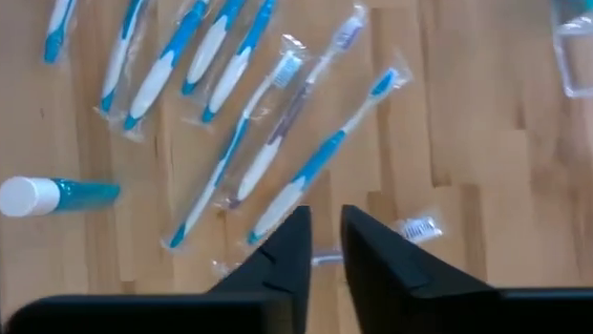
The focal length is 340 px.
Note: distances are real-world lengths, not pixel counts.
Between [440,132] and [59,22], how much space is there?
32.4 centimetres

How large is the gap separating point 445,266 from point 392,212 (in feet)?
0.764

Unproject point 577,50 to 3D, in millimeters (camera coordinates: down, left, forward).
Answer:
(-103, -250, 298)

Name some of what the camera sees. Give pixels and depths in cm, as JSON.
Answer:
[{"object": "small blue tube", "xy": [56, 193], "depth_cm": 20.6}]

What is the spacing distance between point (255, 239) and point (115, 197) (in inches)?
4.70

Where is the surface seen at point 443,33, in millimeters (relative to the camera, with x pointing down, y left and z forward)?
(-116, -127, 292)

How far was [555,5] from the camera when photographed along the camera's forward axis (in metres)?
0.296

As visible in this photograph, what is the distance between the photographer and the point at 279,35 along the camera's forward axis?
11.19 inches

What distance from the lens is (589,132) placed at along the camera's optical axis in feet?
0.983

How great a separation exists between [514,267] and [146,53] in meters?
0.364

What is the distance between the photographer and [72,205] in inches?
8.98

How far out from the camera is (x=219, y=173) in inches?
10.90

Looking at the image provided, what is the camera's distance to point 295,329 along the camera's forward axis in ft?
0.212

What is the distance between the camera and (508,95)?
296mm

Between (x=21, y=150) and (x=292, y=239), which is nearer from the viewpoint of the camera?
(x=292, y=239)

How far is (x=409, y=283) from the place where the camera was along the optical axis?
6.0 cm

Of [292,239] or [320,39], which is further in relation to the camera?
[320,39]

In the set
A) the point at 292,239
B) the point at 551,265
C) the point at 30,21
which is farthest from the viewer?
the point at 551,265
